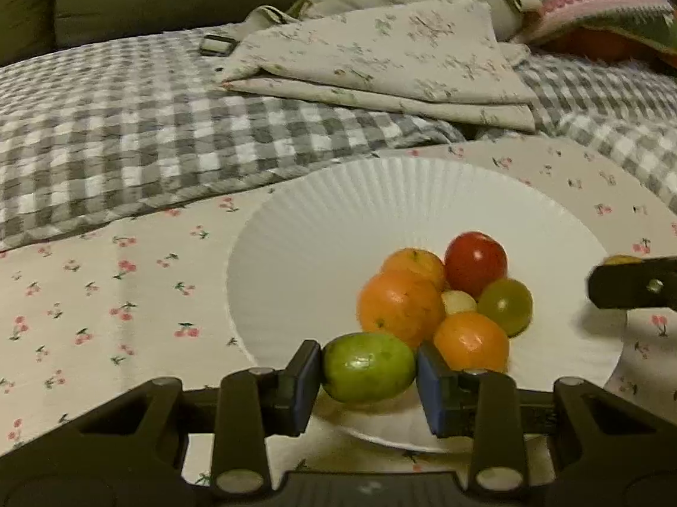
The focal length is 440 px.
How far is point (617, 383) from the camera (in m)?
0.210
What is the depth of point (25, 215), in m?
0.266
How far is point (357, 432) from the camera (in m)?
0.149
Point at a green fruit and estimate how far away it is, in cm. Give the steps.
Location: (368, 366)
Opposite edges: (368, 332), (370, 404)
Span in pixels = sqrt((370 - 368)**2 + (404 - 332)**2) = 72 px
Real span ~ 2.4 cm
Depth = focal length * real span / span in pixels = 440 * 2.4 / 72 = 14.7 cm
